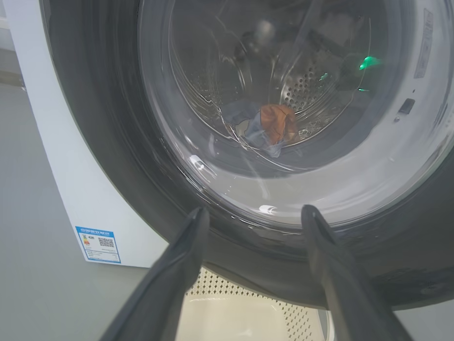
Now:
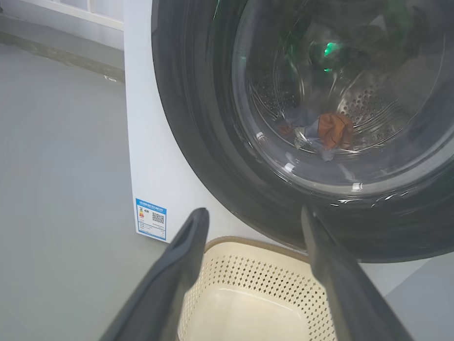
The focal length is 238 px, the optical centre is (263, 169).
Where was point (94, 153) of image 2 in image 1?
[22, 179]
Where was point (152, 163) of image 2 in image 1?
[84, 186]
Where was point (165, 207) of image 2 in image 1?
[110, 231]
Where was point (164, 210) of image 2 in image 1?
[110, 233]
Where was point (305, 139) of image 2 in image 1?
[250, 133]
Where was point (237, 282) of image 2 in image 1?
[207, 290]
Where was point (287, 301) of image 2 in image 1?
[261, 296]
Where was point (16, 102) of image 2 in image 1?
out of view
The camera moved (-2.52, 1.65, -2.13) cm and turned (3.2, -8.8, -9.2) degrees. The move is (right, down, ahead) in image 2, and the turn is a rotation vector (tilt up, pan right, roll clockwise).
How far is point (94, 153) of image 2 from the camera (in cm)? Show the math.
In image 1: (22, 179)
Lens distortion: too large to triangulate
Estimated depth ~ 70.6 cm
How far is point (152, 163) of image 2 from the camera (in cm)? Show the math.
In image 1: (84, 186)
Lens distortion: too large to triangulate
Estimated depth ~ 40.7 cm
